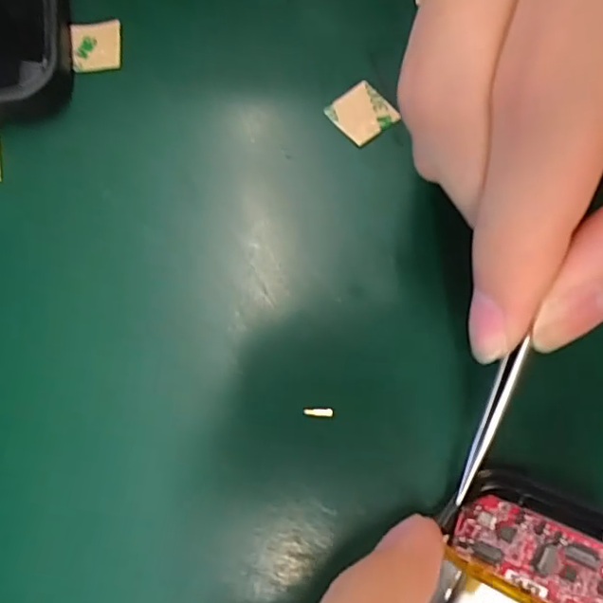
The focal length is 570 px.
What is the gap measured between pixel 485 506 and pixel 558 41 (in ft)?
0.29

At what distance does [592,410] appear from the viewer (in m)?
0.12

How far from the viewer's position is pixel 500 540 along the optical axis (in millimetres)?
113

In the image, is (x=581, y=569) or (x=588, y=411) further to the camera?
(x=588, y=411)

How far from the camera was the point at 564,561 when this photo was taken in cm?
10.6

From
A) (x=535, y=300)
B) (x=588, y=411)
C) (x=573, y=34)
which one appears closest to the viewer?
(x=573, y=34)

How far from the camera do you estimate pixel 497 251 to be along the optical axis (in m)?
0.10

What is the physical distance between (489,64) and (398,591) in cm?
8.7

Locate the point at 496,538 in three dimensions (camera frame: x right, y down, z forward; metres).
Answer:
(0.039, 0.047, 0.113)

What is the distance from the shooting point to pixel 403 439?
22.2 cm

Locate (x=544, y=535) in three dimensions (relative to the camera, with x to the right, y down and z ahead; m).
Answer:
(0.047, 0.045, 0.110)

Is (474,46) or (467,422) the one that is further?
(467,422)

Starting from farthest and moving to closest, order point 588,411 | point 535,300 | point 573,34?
point 588,411 > point 535,300 > point 573,34

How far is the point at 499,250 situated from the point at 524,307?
0.01 meters

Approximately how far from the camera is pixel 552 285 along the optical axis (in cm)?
10.1

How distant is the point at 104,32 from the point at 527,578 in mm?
173

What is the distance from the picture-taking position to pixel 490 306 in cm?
10.8

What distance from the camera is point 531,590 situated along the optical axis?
105 millimetres

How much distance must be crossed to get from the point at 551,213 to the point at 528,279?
0.041 ft

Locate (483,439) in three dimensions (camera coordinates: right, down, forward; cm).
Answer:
(3.6, 2.7, 11.1)

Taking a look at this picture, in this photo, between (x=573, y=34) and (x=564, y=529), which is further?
(x=564, y=529)

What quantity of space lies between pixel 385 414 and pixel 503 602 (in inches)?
4.97

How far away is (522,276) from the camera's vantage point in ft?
0.33
